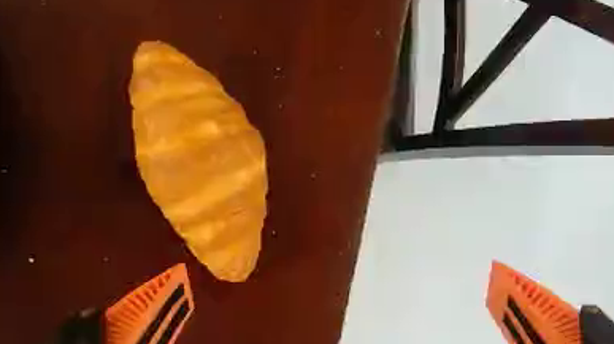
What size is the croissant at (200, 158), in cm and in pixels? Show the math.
Real size ≈ 12.5 cm
Edge pixels: (133, 57), (259, 246)
Size in the image = √((259 − 133)² + (246 − 57)²) = 227 px
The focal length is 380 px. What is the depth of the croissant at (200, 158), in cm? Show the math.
Distance = focal length × real size ÷ size in the image = 380 × 12.5 ÷ 227 = 20.9 cm
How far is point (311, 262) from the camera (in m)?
0.263
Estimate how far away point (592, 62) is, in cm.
117.5
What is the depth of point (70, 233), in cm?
22.0
